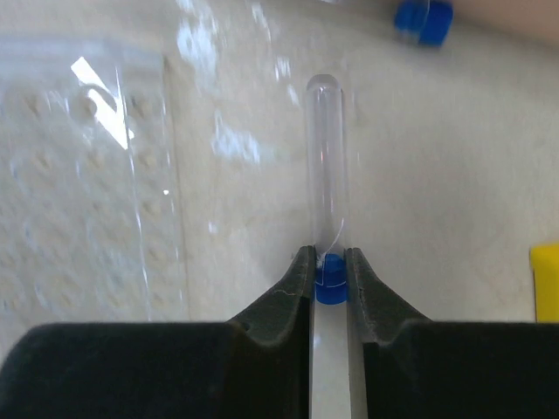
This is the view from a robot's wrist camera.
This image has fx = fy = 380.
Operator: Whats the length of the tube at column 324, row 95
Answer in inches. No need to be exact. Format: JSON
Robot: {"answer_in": 3}
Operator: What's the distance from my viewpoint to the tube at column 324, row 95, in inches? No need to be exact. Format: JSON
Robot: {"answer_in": 5}
